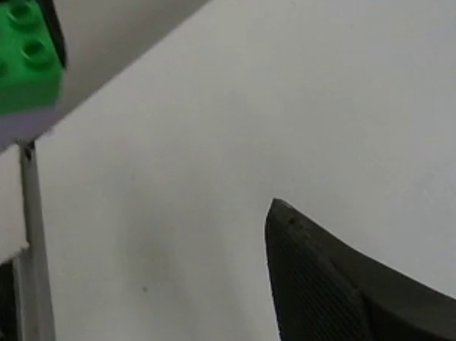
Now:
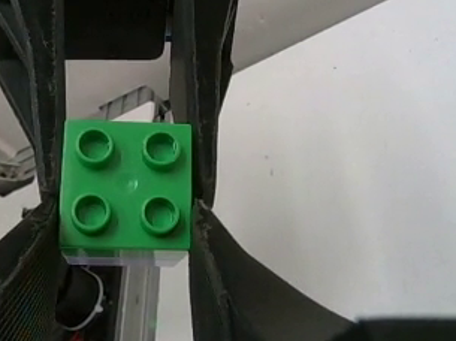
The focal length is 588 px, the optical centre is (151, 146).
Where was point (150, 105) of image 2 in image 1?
[14, 148]
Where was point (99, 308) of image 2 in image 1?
out of view
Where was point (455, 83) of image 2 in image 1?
[265, 63]
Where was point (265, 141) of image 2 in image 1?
[123, 152]
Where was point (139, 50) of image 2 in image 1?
moved
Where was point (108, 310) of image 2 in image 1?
out of view
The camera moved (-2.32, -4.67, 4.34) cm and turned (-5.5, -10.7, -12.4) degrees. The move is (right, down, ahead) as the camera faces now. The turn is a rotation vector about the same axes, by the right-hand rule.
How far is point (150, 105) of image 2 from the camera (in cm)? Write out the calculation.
Same point in image 1: (14, 148)
Lens distortion: small
Without the rotation = (14, 148) rotated by (5.5, 10.7, 12.4) degrees = (134, 75)
Shift in y = 75 - 105 = -30 px
Pixels from centre = 75 - 146 = -71 px
Depth = (focal length * move down - pixels from centre * move ahead) / shift = (588 * (-4.67) - (-71) * 4.34) / (-30) = (-2745.96 - (-308.14)) / (-30) = -2437.82 / (-30) = 81.3 cm
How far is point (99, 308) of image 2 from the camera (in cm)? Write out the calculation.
Same point in image 1: out of view, so can't triangulate
Depth by eye: about 62.2 cm
